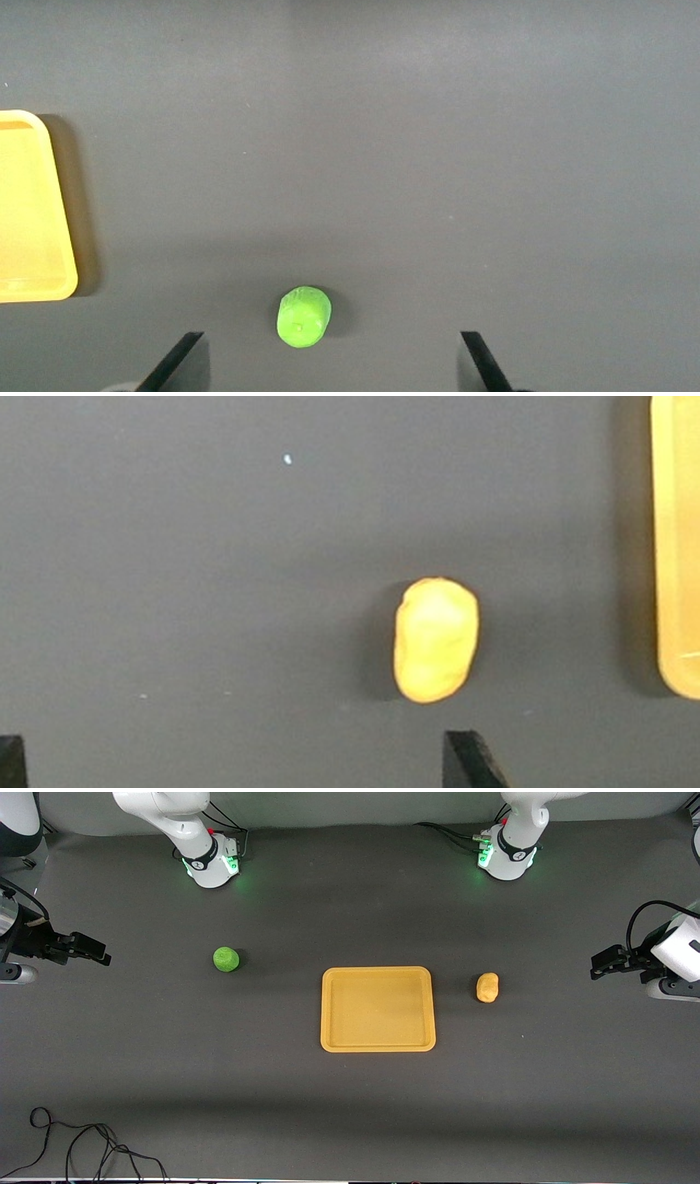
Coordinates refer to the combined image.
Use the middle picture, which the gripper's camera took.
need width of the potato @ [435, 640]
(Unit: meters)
About 0.061 meters, judging by the image.
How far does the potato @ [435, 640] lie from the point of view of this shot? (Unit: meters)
0.510 meters from the camera.
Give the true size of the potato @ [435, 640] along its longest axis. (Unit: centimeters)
It comes to about 9.2 centimeters.
